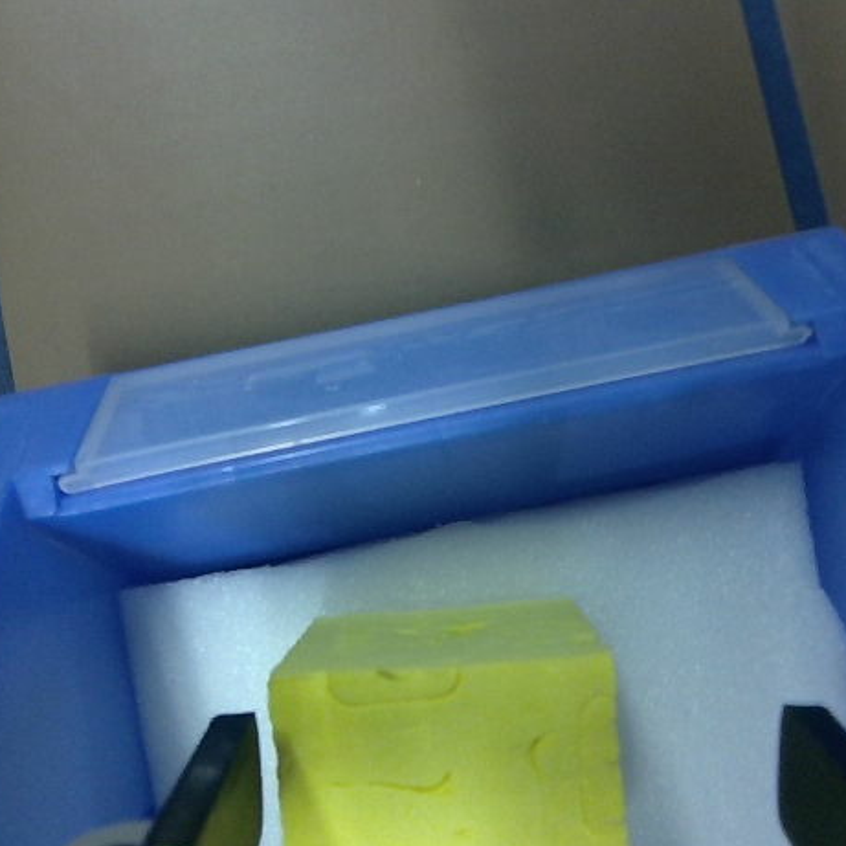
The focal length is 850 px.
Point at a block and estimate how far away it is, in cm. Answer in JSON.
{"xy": [448, 736], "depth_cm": 14.5}
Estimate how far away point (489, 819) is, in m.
0.144
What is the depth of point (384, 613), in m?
0.206
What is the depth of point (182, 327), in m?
0.247
